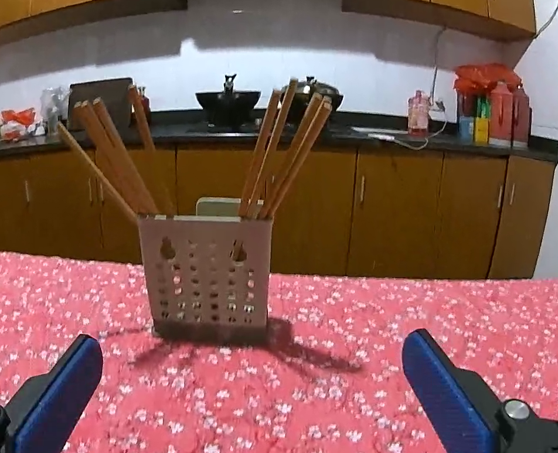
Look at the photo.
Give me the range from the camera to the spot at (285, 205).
1.6 metres
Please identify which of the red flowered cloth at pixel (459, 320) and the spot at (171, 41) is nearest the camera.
the red flowered cloth at pixel (459, 320)
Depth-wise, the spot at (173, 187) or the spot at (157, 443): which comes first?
the spot at (157, 443)
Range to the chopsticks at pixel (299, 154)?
0.3 metres
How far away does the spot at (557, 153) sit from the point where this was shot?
1.5 metres
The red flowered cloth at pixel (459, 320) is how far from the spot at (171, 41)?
2.0 metres
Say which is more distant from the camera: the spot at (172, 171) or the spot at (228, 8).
the spot at (228, 8)
